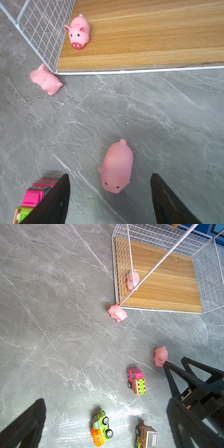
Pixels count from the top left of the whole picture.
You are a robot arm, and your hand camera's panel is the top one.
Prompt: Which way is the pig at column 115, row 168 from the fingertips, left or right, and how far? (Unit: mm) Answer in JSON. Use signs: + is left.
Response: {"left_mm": -7}

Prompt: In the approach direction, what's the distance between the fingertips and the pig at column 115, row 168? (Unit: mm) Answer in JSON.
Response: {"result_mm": 22}

